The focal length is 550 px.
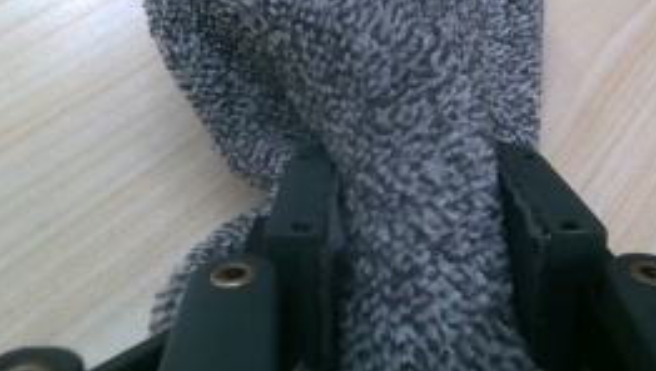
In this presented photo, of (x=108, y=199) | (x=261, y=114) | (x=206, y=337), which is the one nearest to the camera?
(x=206, y=337)

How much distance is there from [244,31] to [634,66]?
128mm

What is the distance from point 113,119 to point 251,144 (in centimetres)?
5.1

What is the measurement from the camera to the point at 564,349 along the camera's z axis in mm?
75

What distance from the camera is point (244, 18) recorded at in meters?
0.094

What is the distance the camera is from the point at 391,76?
9.0 centimetres

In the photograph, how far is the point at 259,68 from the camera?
4.09 inches

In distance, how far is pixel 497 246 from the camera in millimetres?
83

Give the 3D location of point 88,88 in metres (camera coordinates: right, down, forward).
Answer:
(-0.065, -0.026, 0.150)

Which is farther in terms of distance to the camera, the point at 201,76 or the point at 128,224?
the point at 128,224

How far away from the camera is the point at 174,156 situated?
0.140 metres

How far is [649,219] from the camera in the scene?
13.5 centimetres

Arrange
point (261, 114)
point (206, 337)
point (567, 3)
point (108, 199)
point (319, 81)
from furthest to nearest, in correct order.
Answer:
point (567, 3) → point (108, 199) → point (261, 114) → point (319, 81) → point (206, 337)

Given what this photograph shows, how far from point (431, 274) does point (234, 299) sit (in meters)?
0.029

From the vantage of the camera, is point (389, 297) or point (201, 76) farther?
point (201, 76)

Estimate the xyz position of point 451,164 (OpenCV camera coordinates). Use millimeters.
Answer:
(20, -4, 88)

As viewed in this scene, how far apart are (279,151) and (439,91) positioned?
0.038 m

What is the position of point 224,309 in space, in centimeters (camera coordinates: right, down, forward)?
(-1.2, 1.5, 6.7)

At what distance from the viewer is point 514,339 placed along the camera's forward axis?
0.077m

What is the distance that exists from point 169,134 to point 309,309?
8.4 centimetres

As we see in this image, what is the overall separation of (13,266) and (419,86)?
0.098 metres

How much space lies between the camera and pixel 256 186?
12.1 cm

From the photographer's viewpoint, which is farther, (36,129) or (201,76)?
(36,129)
